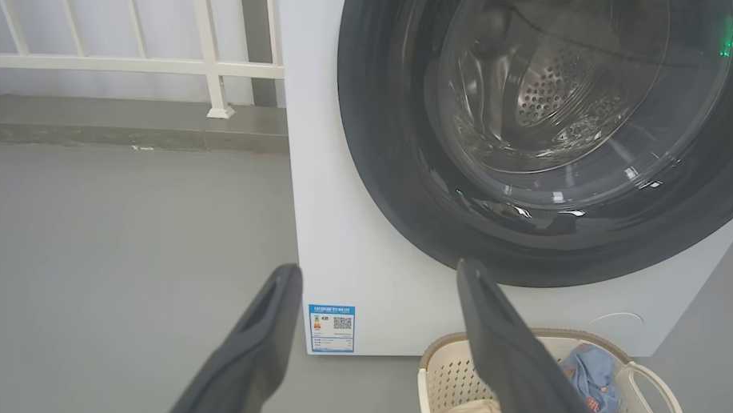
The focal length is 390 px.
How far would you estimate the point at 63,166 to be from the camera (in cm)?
108.8

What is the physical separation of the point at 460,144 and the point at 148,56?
102.2 cm

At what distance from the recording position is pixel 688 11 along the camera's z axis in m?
0.34

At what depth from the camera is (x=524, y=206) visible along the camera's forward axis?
1.515 ft

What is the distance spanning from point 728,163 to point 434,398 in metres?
0.44

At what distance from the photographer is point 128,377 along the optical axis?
0.59 metres

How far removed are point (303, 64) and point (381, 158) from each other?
0.12 m

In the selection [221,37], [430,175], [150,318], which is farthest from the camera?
[221,37]

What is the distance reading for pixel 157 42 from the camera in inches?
42.11

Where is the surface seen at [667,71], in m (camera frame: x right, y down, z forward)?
(0.314, -0.141, 0.386)

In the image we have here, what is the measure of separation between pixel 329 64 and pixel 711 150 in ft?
1.34

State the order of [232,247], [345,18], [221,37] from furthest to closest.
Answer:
[221,37], [232,247], [345,18]

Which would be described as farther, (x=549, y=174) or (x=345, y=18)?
(x=549, y=174)

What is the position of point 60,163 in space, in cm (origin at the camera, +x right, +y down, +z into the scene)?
(-83.7, -11.7, 110.2)

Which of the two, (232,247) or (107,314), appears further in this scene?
(232,247)

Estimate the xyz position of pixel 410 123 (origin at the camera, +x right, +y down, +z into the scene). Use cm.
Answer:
(4.4, -8.3, 39.6)

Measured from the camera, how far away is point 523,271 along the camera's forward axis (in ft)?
1.53

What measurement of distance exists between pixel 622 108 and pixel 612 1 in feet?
0.40

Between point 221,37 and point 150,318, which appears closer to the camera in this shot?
point 150,318

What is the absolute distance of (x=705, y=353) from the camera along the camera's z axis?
2.131ft

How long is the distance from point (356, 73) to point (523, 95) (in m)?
0.19

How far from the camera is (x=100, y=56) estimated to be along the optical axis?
110.2cm

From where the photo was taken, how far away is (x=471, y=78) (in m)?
0.41
